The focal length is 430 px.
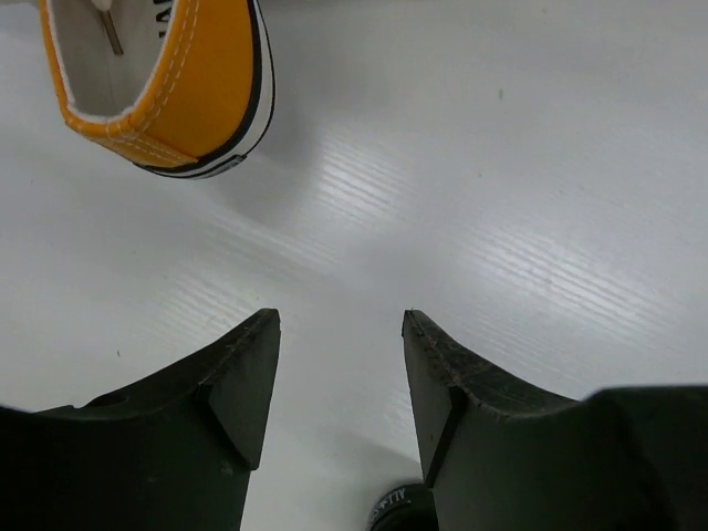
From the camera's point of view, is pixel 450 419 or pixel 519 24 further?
pixel 519 24

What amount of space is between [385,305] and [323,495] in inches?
4.71

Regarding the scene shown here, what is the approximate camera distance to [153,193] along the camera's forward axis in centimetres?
24.5

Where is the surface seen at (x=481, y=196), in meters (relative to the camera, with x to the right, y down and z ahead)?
(0.069, -0.042, 0.240)

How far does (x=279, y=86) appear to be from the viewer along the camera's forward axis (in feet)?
0.783

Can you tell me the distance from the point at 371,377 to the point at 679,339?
17.6cm

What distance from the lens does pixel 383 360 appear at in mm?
249

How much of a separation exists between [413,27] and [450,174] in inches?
3.24

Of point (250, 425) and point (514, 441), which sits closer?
point (514, 441)

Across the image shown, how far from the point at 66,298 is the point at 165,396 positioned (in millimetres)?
221

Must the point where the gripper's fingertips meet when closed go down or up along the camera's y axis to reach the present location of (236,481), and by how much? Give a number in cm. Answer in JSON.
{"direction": "down", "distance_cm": 3.1}

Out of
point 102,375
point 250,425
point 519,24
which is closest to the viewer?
point 250,425

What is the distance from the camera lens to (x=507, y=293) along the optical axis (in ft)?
0.799

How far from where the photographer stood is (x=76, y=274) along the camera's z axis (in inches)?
9.85

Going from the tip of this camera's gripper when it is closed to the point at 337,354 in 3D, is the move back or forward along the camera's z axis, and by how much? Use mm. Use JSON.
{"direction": "forward", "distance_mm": 100}

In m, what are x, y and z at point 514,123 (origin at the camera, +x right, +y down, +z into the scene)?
(0.087, -0.081, 0.236)

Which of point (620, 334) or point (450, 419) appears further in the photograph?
point (620, 334)

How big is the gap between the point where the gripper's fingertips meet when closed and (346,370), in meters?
0.108

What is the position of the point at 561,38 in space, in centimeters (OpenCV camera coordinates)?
(11.1, -12.7, 23.2)

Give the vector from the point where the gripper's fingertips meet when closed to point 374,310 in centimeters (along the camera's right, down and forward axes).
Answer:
(1.6, 0.6, 9.7)

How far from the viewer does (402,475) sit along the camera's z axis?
0.254 meters

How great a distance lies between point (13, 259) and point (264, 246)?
0.488ft

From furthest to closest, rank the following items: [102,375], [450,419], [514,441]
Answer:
[102,375], [450,419], [514,441]

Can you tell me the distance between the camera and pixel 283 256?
24.6 centimetres

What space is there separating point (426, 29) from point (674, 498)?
253 millimetres

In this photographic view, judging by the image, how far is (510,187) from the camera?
0.239 m

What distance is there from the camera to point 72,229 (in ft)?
0.814
